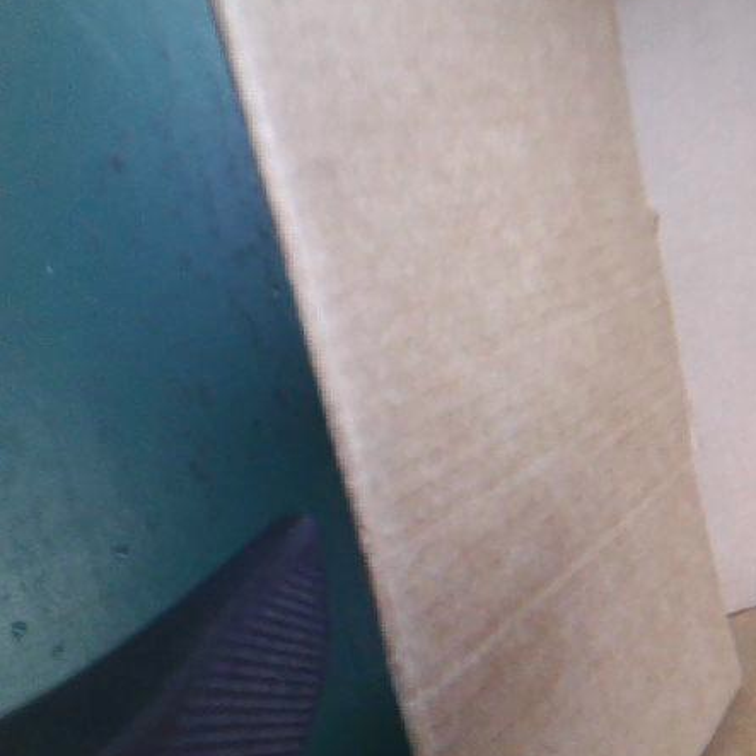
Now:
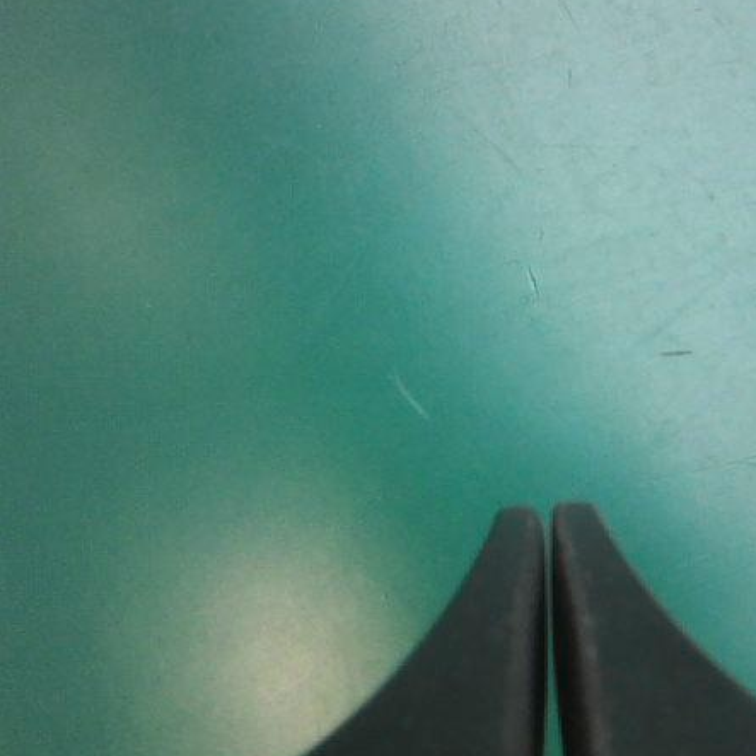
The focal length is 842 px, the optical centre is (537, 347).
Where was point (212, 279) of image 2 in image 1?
out of view
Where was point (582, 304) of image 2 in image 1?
out of view
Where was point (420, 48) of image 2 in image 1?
out of view
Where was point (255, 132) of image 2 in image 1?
out of view
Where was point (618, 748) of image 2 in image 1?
on the gripper
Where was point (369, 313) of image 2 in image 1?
out of view
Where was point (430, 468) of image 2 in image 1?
out of view
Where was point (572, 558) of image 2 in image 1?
on the gripper
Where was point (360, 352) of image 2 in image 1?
out of view
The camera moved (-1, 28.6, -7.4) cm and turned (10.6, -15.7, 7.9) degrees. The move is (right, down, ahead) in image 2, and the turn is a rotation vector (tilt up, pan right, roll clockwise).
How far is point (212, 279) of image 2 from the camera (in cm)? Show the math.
Match in image 1: out of view, so can't triangulate
Depth by eye ~ 27.9 cm
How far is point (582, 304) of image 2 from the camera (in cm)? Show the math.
Match in image 1: out of view, so can't triangulate
Depth by eye ~ 26.6 cm
